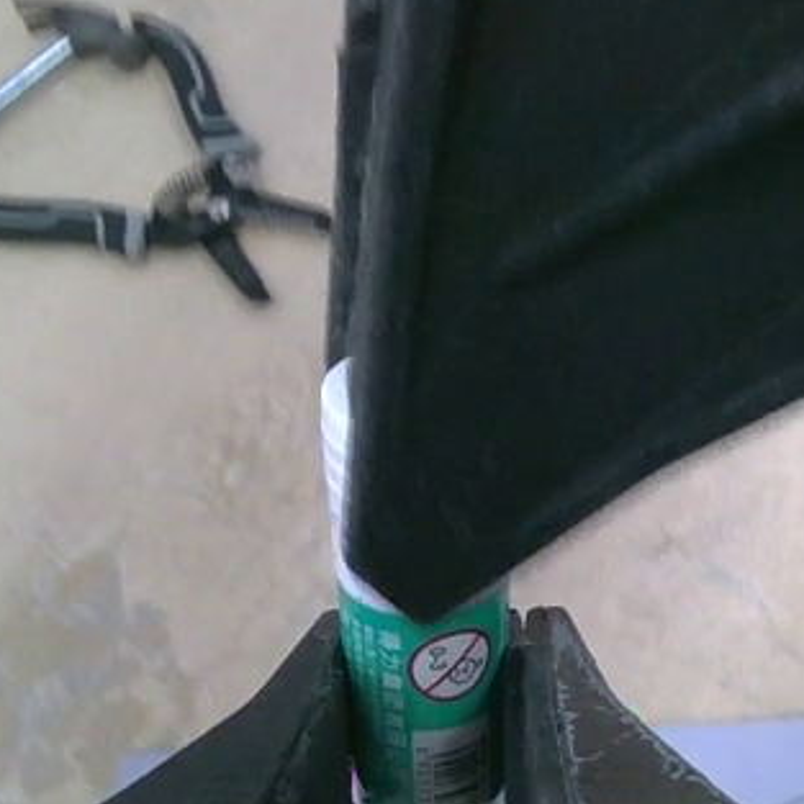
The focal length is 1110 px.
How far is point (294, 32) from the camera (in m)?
0.50
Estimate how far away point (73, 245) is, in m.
0.44
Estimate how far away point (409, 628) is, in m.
0.12
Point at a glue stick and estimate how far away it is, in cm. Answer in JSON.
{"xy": [417, 664], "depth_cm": 12.2}
